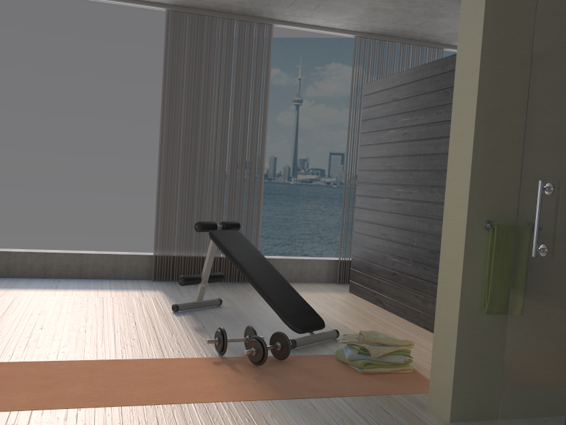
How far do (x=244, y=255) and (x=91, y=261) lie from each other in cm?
216

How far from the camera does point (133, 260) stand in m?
6.02

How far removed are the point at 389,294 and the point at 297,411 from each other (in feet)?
8.67

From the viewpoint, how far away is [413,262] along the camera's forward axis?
4947 mm

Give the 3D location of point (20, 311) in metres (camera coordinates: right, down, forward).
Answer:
(-1.97, 0.75, 4.41)

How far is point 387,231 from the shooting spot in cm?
542

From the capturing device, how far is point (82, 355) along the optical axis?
3.46 meters

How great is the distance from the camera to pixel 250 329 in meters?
3.75

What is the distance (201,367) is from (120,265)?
9.41 ft

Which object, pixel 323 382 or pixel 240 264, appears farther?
pixel 240 264

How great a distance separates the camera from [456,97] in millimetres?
2912

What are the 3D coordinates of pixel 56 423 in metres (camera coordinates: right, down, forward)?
(-0.97, 0.91, 2.52)

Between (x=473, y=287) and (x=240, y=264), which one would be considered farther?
(x=240, y=264)

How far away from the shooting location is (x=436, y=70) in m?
4.76

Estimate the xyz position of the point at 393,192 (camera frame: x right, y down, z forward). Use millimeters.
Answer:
(991, -183, 5347)

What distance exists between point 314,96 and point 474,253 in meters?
33.6

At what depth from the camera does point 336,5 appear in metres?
5.56

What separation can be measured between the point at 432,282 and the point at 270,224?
31.9 meters

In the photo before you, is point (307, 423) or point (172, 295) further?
point (172, 295)

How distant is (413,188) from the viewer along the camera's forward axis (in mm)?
5001

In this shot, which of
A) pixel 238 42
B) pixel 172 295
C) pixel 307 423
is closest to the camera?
pixel 307 423

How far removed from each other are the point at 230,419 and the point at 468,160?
1626mm

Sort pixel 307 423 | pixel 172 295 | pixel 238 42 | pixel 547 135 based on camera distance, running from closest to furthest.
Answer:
1. pixel 547 135
2. pixel 307 423
3. pixel 172 295
4. pixel 238 42
